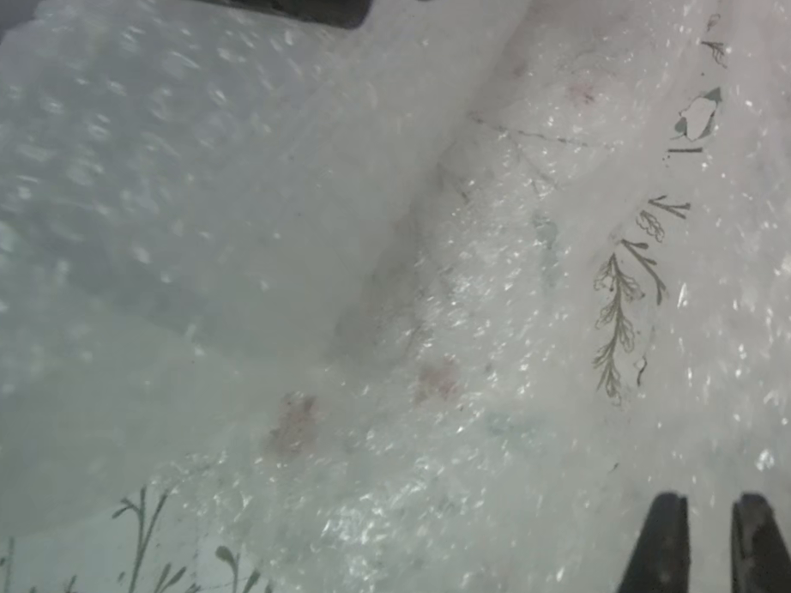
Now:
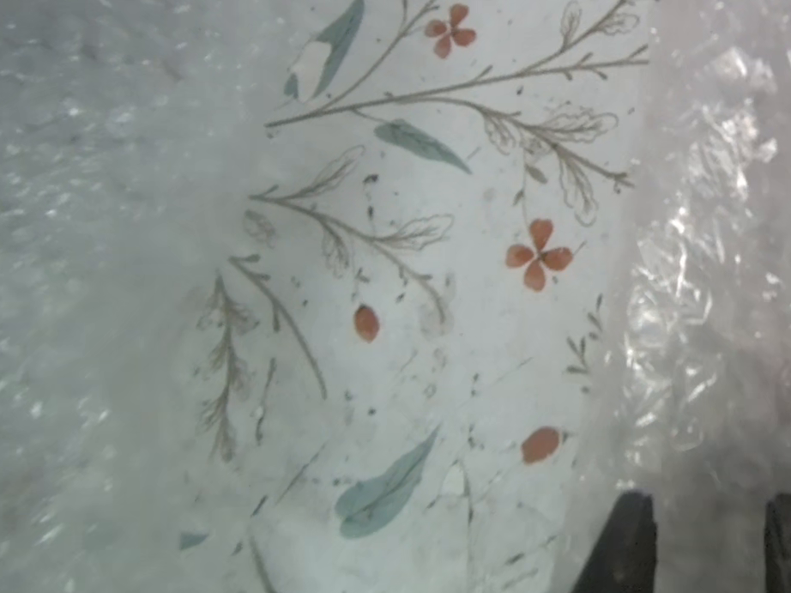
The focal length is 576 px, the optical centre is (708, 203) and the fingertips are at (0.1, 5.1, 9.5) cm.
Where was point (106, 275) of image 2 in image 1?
[545, 234]
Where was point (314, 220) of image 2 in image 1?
[689, 226]
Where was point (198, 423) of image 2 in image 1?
[588, 360]
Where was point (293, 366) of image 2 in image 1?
[671, 335]
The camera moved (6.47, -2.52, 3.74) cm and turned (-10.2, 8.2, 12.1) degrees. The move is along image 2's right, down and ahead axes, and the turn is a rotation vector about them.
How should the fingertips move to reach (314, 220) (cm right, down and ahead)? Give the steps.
In image 1: (689, 226)
Lens distortion: small
With the camera's turn undone = (689, 226) rotated by (10.2, -8.2, -12.1) degrees = (600, 136)
Parallax in x = 600 − 314 = 286 px
Pixels from centre = 600 − 708 = -108 px
Depth = (focal length × move right − pixels from centre × move ahead) / parallax = (576 × 6.47 − (-108) × 3.74) / 286 = (3726.72 − (-403.92)) / 286 = 4130.64 / 286 = 14.4 cm
Right of the camera = (x − centre x) × depth / focal length = (314 − 708) × 14.4 / 576 = -9.9 cm
Down from the camera = (y − centre y) × depth / focal length = (220 − 203) × 14.4 / 576 = 0.4 cm
Offset = (right, down, depth) − fingertips = (-9.9, 0.4, 14.4) − (0.1, 5.1, 9.5) = (-10.0, -4.7, 4.9) cm
Would closing now pinch that exact spot? no
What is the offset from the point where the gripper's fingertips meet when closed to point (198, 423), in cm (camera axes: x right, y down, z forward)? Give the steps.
In image 1: (588, 360)
Lens distortion: small
With the camera's turn undone = (588, 360) rotated by (10.2, -8.2, -12.1) degrees = (531, 288)
Parallax in x = 531 − 198 = 333 px
Pixels from centre = 531 − 708 = -177 px
Depth = (focal length × move right − pixels from centre × move ahead) / parallax = (576 × 6.47 − (-177) × 3.74) / 333 = (3726.72 − (-661.98)) / 333 = 4388.7 / 333 = 13.2 cm
Right of the camera ≈ -11.7 cm
Down from the camera ≈ 4.7 cm
Offset = (right, down, depth) − fingertips = (-11.7, 4.7, 13.2) − (0.1, 5.1, 9.5) = (-11.8, -0.4, 3.7) cm
Would closing now pinch that exact spot? no
